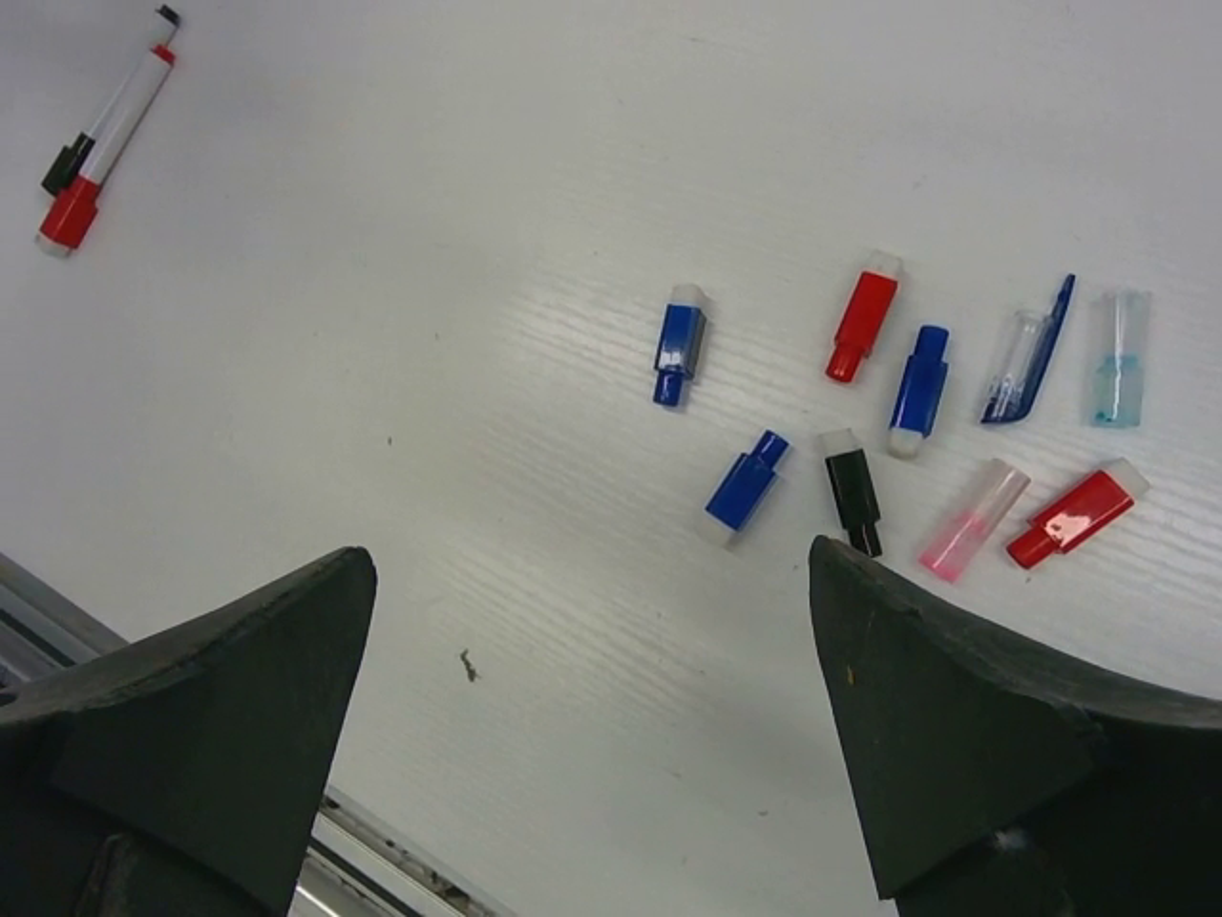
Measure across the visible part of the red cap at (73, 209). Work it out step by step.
Actual span ≈ 3.4 cm
Edge pixels: (54, 245), (89, 181)
Span in pixels = sqrt((89 - 54)^2 + (245 - 181)^2) = 73 px
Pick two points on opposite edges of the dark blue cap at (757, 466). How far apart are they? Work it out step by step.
Actual span ≈ 3.2 cm
Edge pixels: (721, 520), (778, 436)
Span in pixels = sqrt((778 - 721)^2 + (520 - 436)^2) = 102 px
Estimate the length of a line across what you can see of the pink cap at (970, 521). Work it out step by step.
Actual span ≈ 3.9 cm
Edge pixels: (933, 573), (1011, 467)
Span in pixels = sqrt((1011 - 933)^2 + (573 - 467)^2) = 132 px
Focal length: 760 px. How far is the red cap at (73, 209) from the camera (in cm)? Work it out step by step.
Depth = focal length * actual span / span in pixels = 760 * 3.4 / 73 = 35.4 cm
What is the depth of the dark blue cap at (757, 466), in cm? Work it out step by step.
Depth = focal length * actual span / span in pixels = 760 * 3.2 / 102 = 23.8 cm
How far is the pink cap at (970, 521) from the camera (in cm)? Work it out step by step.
Depth = focal length * actual span / span in pixels = 760 * 3.9 / 132 = 22.5 cm
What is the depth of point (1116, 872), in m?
0.061
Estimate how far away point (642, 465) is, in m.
0.262
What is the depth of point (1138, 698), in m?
0.071
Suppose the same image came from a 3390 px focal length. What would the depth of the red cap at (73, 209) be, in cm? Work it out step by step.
Depth = focal length * actual span / span in pixels = 3390 * 3.4 / 73 = 157.9 cm
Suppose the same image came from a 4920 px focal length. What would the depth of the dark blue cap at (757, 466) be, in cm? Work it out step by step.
Depth = focal length * actual span / span in pixels = 4920 * 3.2 / 102 = 154.4 cm
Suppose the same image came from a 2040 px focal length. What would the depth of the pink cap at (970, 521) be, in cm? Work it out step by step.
Depth = focal length * actual span / span in pixels = 2040 * 3.9 / 132 = 60.3 cm
